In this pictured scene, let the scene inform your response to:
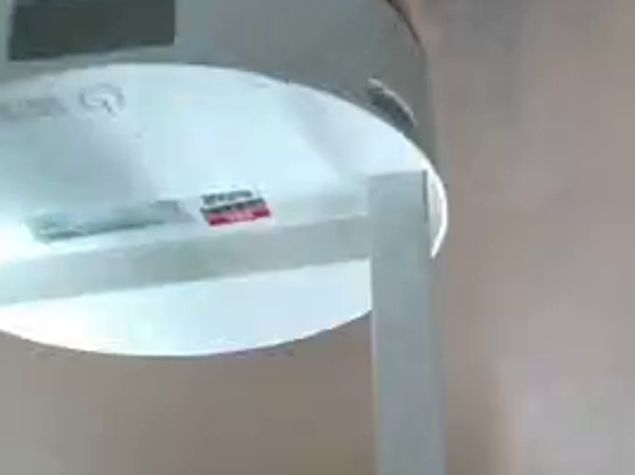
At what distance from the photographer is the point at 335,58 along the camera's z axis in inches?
6.94

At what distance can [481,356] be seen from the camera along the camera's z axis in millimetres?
370

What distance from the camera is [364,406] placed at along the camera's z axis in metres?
0.407

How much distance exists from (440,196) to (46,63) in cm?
8.1

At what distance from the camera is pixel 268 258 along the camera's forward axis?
8.87 inches

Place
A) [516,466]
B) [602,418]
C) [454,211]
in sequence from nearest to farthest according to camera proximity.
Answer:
[454,211], [602,418], [516,466]

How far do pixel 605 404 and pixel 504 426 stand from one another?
1.99 inches

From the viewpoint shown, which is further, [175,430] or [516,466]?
[516,466]

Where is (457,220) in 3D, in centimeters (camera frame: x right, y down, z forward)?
(4.3, -0.5, 27.9)

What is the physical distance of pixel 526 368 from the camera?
15.16 inches

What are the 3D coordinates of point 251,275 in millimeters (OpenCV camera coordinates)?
(-15, 9, 227)

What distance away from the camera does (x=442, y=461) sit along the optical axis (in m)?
0.161

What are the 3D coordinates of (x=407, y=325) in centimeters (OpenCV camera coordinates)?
(1.7, 1.7, 17.5)

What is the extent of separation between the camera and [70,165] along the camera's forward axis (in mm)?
186

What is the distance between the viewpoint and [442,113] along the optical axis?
23.4cm

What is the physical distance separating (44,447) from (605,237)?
0.255m

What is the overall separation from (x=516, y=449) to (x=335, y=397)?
0.139 m

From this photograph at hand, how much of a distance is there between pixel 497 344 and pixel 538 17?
181mm

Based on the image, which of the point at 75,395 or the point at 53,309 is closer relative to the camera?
the point at 53,309

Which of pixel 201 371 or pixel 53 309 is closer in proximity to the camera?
pixel 53 309

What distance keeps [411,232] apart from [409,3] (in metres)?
0.052

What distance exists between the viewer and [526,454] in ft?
1.611

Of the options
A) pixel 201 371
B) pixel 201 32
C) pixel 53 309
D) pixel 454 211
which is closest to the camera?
pixel 201 32
